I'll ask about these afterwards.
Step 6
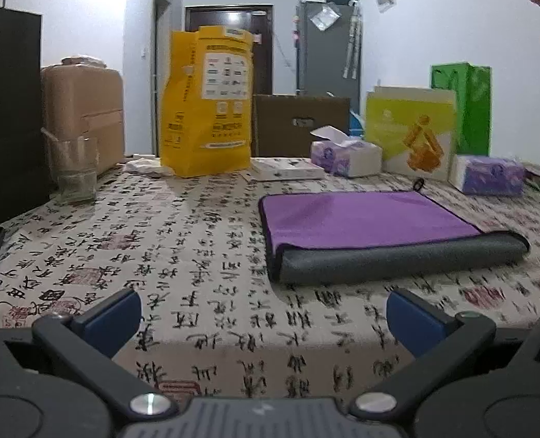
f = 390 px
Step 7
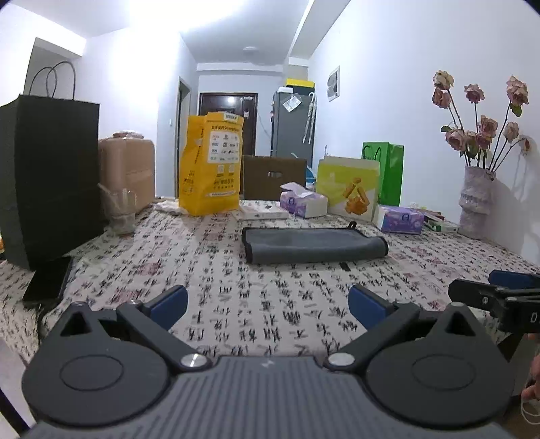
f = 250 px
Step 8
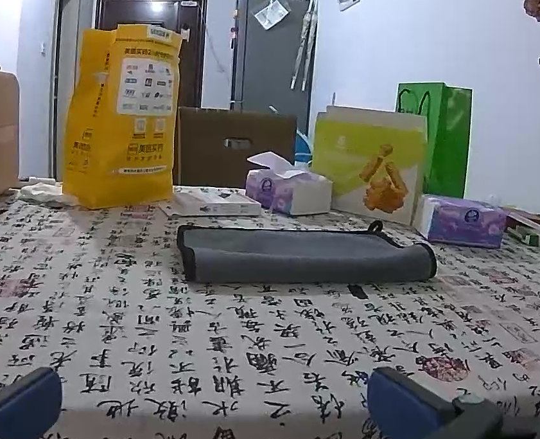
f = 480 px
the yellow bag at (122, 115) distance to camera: 71.8 centimetres
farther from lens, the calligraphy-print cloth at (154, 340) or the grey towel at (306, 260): the grey towel
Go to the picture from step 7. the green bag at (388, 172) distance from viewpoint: 77.6 centimetres
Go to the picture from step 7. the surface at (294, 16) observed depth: 227.0 centimetres
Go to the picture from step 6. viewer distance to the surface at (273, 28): 458.5 centimetres
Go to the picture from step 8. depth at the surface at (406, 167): 81.5 centimetres
